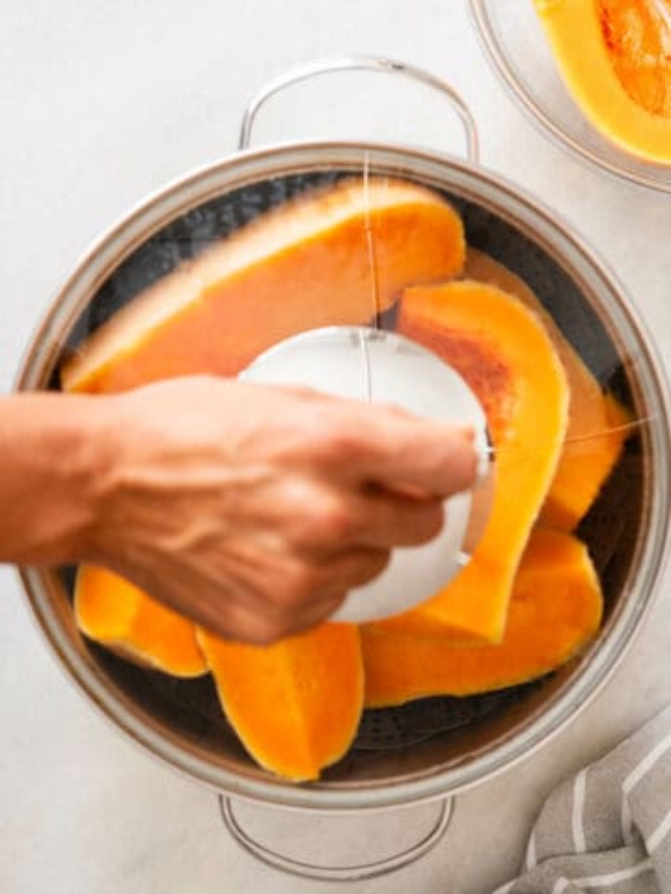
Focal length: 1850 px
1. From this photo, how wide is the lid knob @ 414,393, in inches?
approximately 4 inches
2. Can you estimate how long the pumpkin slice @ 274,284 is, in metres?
approximately 0.17 metres
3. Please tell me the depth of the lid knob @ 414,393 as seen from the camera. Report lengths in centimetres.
approximately 71 centimetres
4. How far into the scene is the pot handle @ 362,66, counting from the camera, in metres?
approximately 0.78 metres
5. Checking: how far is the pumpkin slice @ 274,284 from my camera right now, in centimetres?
approximately 74 centimetres
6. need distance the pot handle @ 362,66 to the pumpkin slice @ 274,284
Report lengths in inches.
approximately 4 inches
